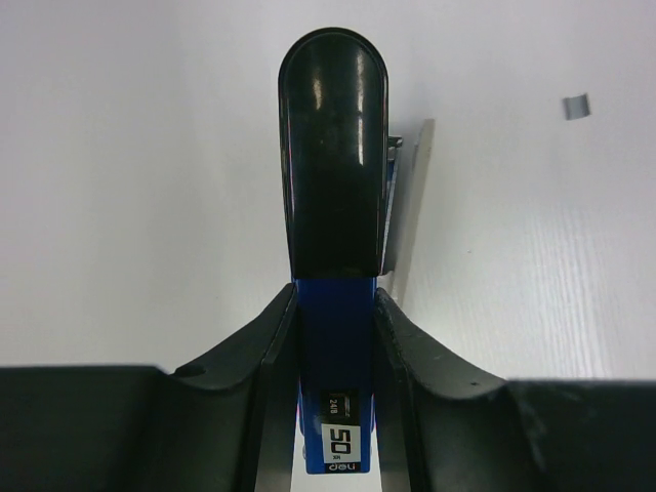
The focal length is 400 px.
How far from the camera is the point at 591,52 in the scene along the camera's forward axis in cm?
26.6

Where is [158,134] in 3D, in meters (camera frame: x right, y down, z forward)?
(-0.138, -0.088, 0.315)

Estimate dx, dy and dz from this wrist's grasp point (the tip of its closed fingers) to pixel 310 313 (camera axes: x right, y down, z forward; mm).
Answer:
(-8, 1, -30)

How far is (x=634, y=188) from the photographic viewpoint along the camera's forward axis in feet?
0.86

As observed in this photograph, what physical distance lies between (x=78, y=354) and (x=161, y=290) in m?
0.09

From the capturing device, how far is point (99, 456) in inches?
1.17

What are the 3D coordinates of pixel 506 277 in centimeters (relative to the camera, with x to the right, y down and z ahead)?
(12.1, 2.1, 27.7)

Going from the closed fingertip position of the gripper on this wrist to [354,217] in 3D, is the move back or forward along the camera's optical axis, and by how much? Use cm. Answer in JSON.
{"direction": "back", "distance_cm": 3.8}

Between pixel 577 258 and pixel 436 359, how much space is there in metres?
0.24

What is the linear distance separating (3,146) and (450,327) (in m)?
0.39

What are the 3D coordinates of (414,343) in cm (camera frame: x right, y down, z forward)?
(1.9, 2.2, 9.1)

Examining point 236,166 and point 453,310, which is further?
point 236,166

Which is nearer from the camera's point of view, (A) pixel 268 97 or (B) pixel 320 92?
(B) pixel 320 92

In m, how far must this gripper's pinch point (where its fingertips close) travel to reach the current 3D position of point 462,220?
0.16

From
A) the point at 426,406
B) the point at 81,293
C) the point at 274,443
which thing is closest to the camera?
the point at 426,406

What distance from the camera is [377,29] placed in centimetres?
28.7

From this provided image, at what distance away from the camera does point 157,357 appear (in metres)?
0.32

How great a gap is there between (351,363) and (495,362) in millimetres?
196

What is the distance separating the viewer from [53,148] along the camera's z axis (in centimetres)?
32.9

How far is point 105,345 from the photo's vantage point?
0.33 m

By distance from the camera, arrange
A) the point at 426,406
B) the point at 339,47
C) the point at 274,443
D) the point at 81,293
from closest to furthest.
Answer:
1. the point at 426,406
2. the point at 274,443
3. the point at 339,47
4. the point at 81,293

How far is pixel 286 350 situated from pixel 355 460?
0.07 m

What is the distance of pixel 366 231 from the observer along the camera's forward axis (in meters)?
0.11

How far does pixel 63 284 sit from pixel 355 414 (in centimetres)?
30.8

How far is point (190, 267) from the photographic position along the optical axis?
1.026 ft

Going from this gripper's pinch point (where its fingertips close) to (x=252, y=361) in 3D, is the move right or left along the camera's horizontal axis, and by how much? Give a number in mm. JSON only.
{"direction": "left", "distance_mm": 17}

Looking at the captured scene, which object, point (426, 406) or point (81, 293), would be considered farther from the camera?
point (81, 293)
